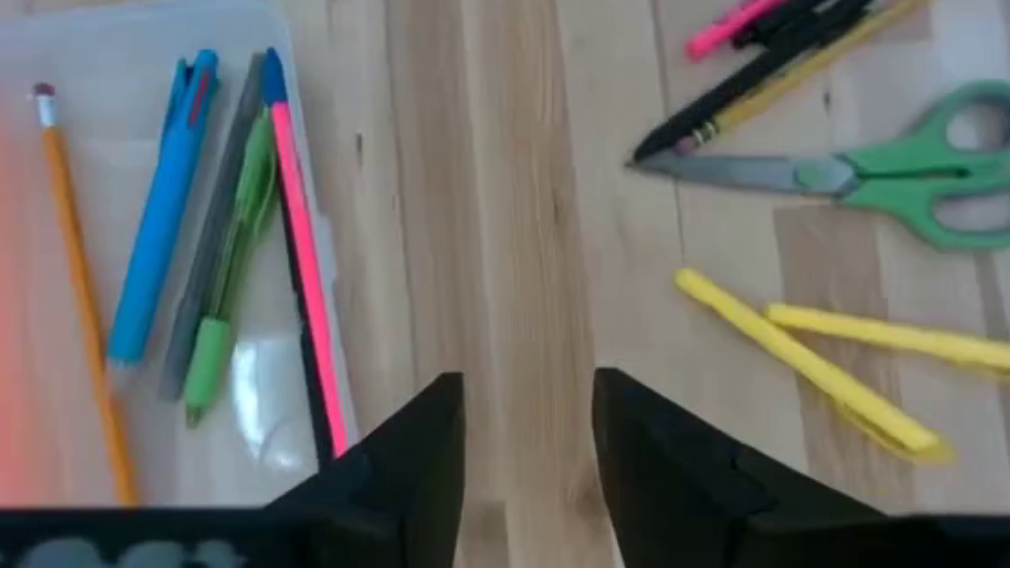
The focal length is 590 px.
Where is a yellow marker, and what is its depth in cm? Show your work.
Location: (894, 430)
Endpoints: (675, 280), (940, 461)
Apparent span = √((940 − 675)² + (461 − 280)²) = 321 px
Real span ≈ 13.9 cm
Distance = focal length × real span ÷ apparent span = 590 × 13.9 ÷ 321 = 25.5 cm
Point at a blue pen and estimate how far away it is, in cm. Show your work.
Location: (196, 79)
Endpoints: (123, 373), (203, 50)
Apparent span = √((203 − 123)² + (373 − 50)²) = 333 px
Real span ≈ 13.7 cm
Distance = focal length × real span ÷ apparent span = 590 × 13.7 ÷ 333 = 24.3 cm
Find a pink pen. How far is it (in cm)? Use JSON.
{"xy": [744, 19], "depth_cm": 26.5}
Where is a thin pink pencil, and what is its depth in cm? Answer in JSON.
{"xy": [273, 70], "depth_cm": 24.3}
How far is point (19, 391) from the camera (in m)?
0.227
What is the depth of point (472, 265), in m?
0.255
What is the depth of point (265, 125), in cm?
24.7
